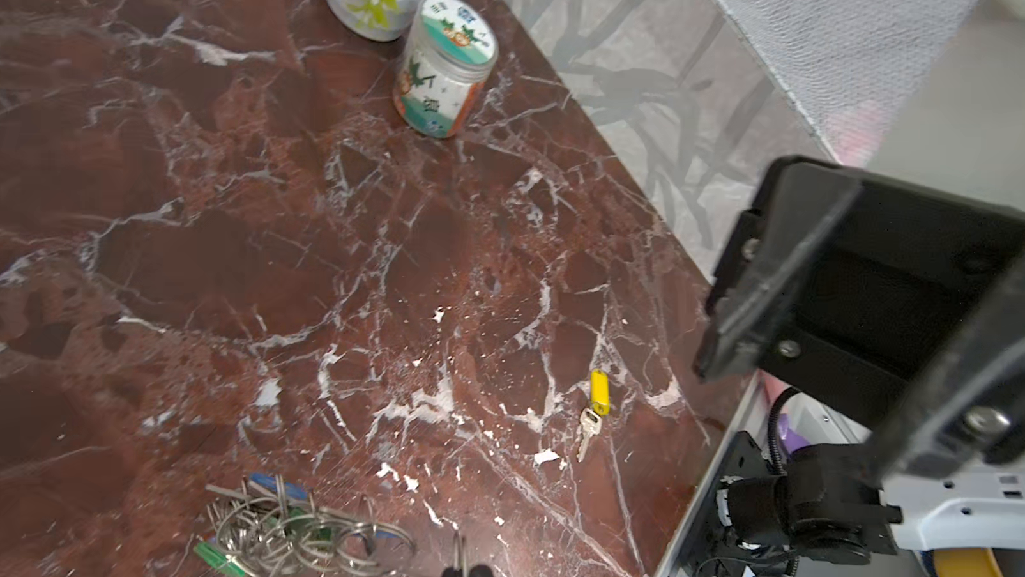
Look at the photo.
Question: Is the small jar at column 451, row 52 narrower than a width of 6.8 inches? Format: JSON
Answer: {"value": true}

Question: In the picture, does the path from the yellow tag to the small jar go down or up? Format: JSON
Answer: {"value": "up"}

